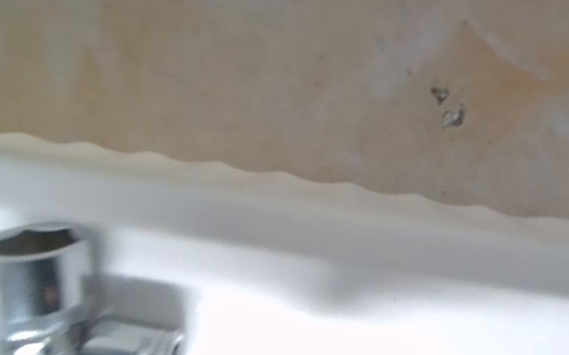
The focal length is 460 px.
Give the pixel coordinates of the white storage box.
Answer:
(199, 186)

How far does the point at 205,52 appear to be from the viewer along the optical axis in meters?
0.114

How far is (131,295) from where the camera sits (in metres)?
0.125

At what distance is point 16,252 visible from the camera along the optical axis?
0.365 ft

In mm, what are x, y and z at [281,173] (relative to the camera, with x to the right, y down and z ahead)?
(0, -1, 118)

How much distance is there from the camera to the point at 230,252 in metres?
0.120

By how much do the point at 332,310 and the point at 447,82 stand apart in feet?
0.202

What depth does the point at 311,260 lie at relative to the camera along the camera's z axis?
119 mm

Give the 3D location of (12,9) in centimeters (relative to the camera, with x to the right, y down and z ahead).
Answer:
(-6.7, -3.9, 11.6)

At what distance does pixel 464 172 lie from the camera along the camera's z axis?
0.114m

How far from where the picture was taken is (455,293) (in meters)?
0.118

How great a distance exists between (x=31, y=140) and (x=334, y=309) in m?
0.089

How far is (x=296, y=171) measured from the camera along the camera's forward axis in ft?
0.385

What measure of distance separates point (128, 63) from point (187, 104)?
0.017 metres

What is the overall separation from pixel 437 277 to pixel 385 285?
13mm
